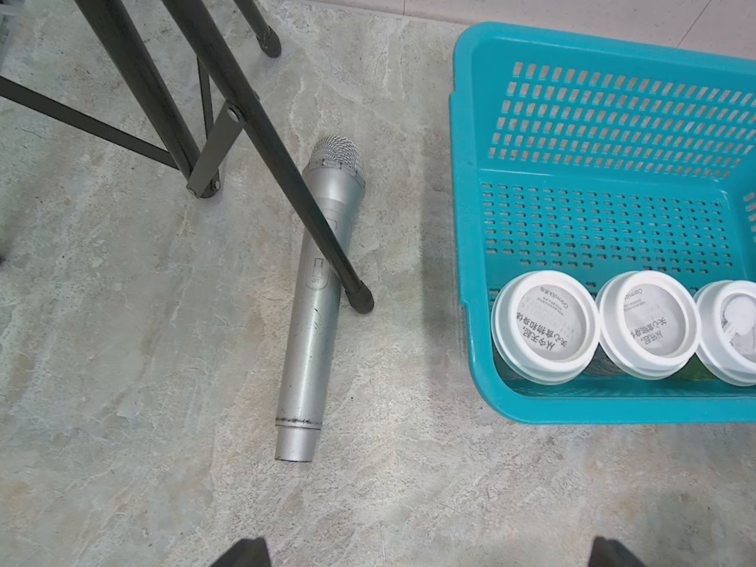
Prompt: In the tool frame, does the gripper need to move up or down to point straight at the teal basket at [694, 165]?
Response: Up.

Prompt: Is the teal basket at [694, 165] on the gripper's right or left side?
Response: Right.

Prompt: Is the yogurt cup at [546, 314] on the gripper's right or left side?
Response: Right.

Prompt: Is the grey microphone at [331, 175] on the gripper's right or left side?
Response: Left.

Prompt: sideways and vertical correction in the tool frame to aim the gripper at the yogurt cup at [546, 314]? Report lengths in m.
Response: Right: 0.075 meters / down: 0.022 meters.

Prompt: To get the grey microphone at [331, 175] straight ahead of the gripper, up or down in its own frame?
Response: Up.

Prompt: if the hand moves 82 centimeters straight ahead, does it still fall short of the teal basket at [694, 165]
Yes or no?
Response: No.

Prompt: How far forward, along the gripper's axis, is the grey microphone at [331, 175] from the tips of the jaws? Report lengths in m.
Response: Roughly 0.246 meters.

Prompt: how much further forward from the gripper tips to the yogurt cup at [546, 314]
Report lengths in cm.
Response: Roughly 17.2 centimeters.

